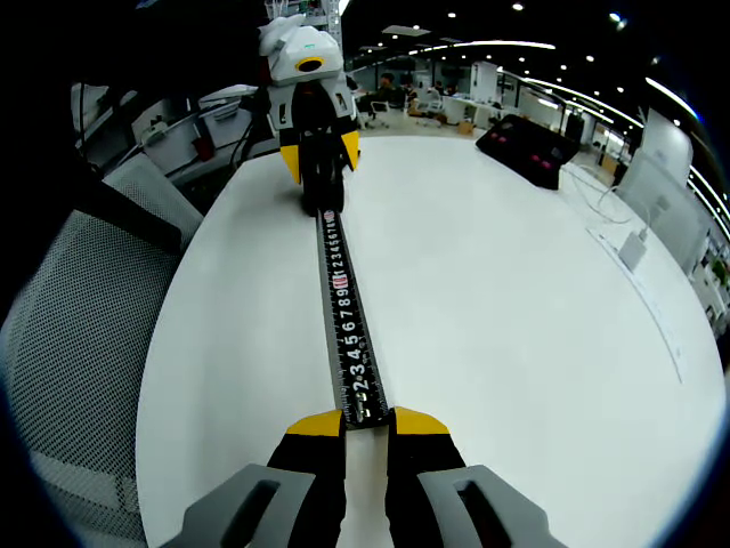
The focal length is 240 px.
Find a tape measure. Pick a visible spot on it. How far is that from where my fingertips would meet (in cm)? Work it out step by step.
Where the fingertips would meet: at (373, 401), depth ≈ 12.5 cm
Tape measure: at (363, 402), depth ≈ 11.8 cm
Forward = object depth − fingertip depth = 11.8 − 12.5 = -0.7 cm
Right of the fingertips ≈ -0.6 cm
Down from the fingertips ≈ -0.3 cm
Total distance = √(forward² + right² + down²) = √((-0.7)² + (-0.6)² + (-0.3)²) = 1.0 cm
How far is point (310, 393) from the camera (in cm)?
13.2
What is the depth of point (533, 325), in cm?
15.3
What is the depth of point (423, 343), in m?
0.151
